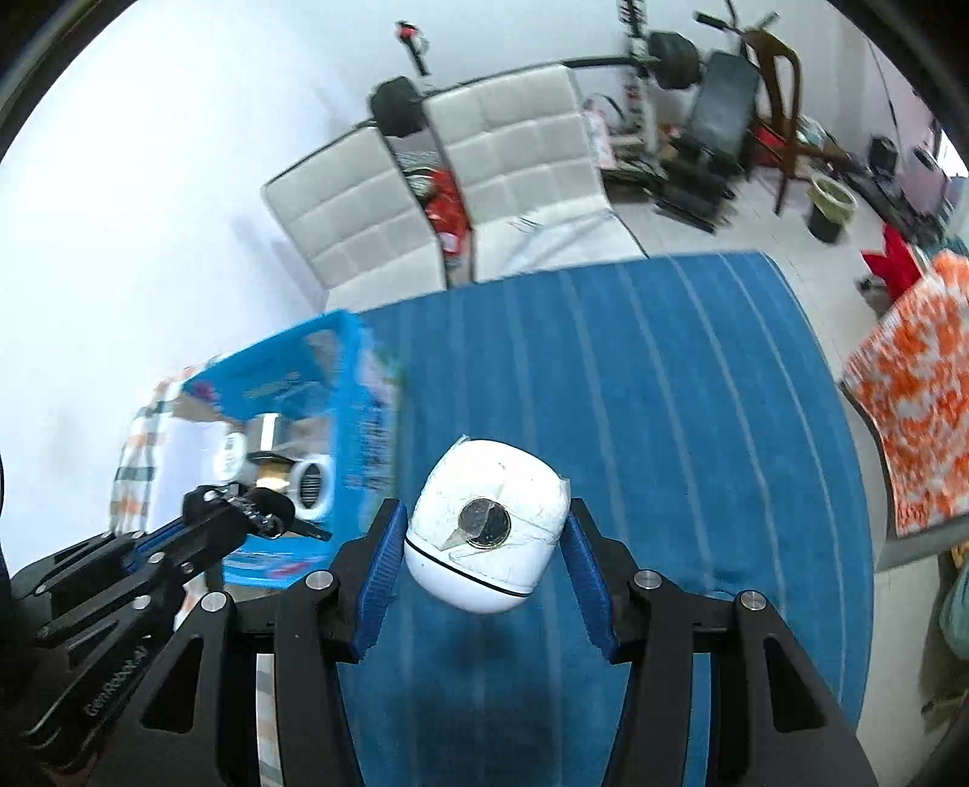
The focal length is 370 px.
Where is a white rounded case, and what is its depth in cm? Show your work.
Position in the image: (485, 533)
Endpoints: (420, 495), (550, 558)
Size in the image = √((550 - 420)² + (558 - 495)²) = 144 px
True size ≈ 4.4 cm
Depth = focal length × true size / size in the image = 370 × 4.4 / 144 = 11.3 cm
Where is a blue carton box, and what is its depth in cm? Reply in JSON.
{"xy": [364, 400], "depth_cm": 31.2}
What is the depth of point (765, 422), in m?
0.258
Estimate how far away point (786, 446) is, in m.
0.243
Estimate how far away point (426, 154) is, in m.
1.558
